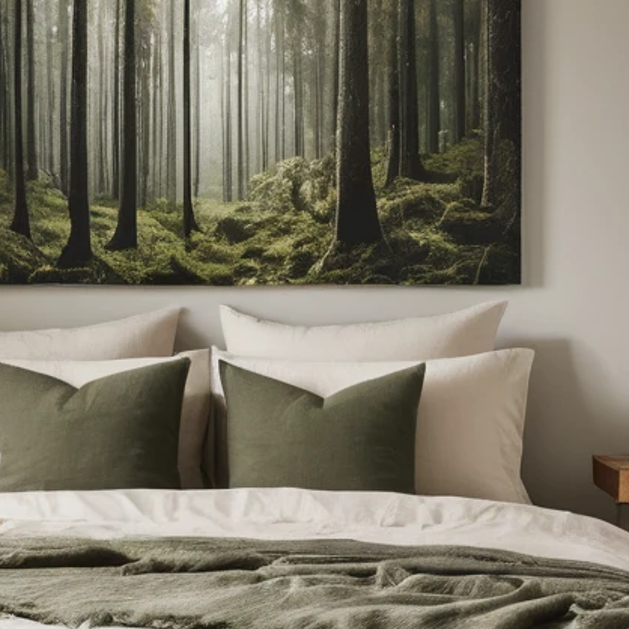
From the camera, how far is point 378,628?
2.66m

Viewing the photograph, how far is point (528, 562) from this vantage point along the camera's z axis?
3123mm

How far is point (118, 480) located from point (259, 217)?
100cm

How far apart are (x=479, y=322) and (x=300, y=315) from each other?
0.53 meters

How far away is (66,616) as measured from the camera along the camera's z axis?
268 cm

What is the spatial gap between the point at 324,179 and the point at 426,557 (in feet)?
5.57

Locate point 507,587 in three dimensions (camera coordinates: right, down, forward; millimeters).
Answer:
(363, 517, 2927)

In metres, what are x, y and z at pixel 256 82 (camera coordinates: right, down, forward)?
(-0.17, -0.69, 4.48)

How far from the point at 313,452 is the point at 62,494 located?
2.17 feet

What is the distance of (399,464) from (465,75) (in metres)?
1.27

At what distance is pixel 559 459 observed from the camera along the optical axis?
463 cm

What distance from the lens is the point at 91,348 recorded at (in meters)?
4.30

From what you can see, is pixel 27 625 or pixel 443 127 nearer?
pixel 27 625

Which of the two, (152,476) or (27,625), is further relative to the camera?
(152,476)

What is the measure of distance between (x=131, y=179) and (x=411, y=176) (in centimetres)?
83

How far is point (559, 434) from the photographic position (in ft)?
15.2

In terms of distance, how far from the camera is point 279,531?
3416mm

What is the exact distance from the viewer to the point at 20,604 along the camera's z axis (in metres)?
2.74

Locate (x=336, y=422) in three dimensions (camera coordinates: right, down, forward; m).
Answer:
(0.05, 0.28, 3.94)

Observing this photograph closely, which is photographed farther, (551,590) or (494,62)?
(494,62)

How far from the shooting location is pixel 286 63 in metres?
4.49
